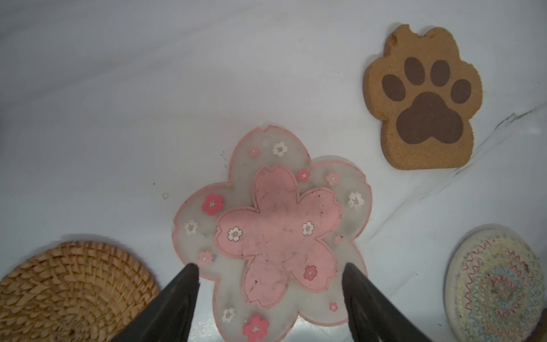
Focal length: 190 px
Camera distance of point (x=200, y=44)? (in cm) Tell me briefly.
Its depth is about 14.7 cm.
what depth is point (x=130, y=307) at
(in cm) Tell me briefly.
It's about 12.8 cm away.
How much distance lies between point (x=184, y=253) and point (x=487, y=306), point to point? (in cm) Tell me briefly.
That's roughly 26.2 cm.
What's the distance between point (x=286, y=316) and point (x=200, y=44)? (in cm) Tell me briefly.
Just about 20.6 cm.
hey which is further back, point (x=286, y=316) or point (x=386, y=325)
Tell me briefly.
Point (x=286, y=316) is further away.
I want to know how far point (x=487, y=306) is from the camera. (in cm) Tell me briefly.
The depth is 16.9 cm.
